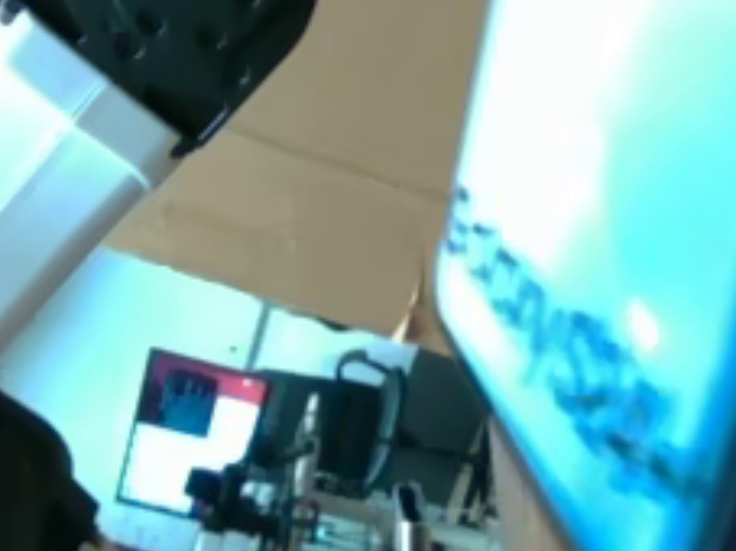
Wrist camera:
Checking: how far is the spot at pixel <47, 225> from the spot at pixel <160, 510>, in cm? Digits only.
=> 261.9
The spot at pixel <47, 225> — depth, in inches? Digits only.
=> 11.5
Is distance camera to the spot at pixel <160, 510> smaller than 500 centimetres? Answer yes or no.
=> Yes.
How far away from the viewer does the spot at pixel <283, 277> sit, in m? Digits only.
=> 0.987
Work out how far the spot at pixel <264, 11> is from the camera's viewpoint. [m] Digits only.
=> 0.250
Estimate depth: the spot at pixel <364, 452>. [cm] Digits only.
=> 355.7
